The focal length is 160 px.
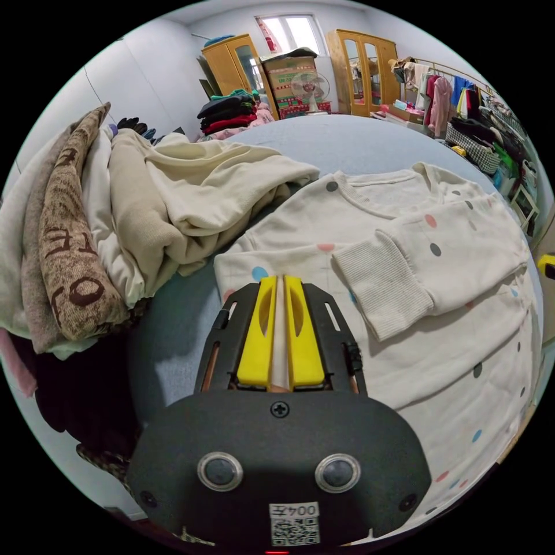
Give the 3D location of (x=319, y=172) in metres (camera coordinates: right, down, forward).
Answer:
(0.080, -0.216, 0.271)

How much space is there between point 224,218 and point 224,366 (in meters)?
0.187

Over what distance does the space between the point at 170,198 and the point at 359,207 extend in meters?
0.260

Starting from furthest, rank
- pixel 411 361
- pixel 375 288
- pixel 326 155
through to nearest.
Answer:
pixel 326 155 → pixel 375 288 → pixel 411 361

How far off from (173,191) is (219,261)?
0.476 ft

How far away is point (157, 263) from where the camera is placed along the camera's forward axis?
0.475 ft

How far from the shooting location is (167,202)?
0.496ft

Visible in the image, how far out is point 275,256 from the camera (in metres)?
0.196

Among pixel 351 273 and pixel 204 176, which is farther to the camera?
pixel 204 176

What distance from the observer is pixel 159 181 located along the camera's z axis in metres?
0.169

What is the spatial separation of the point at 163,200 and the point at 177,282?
0.450 feet

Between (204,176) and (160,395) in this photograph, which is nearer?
(160,395)

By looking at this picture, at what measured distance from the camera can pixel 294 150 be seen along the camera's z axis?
0.336 meters

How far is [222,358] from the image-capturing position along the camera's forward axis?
0.220 feet

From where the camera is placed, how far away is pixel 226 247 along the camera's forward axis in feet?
0.786

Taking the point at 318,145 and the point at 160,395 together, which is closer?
the point at 160,395

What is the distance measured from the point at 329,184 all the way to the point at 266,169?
10.5 cm

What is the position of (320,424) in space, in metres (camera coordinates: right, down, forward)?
(0.014, 0.047, 0.041)

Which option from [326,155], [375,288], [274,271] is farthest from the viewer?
[326,155]

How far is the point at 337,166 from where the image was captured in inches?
10.61

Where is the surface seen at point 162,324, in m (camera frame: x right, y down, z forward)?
(-0.186, 0.066, 0.217)

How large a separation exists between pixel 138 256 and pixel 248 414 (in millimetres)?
175

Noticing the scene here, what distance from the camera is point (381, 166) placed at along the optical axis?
0.813 feet
